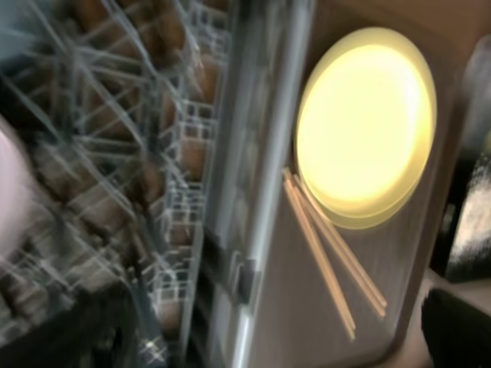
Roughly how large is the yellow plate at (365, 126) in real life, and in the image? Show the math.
Physical size ≈ 20.9 cm
Edges: (351, 227), (380, 28)
Size in the image = sqrt((380 - 351)^2 + (227 - 28)^2) = 201 px
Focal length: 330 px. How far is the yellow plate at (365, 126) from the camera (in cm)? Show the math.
Distance from the camera = focal length * physical size / size in the image = 330 * 20.9 / 201 = 34.3 cm
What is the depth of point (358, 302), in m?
0.413
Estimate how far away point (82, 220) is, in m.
0.234
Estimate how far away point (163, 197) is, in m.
0.255
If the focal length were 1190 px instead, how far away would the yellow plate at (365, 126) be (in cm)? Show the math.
Distance from the camera = focal length * physical size / size in the image = 1190 * 20.9 / 201 = 123.7 cm
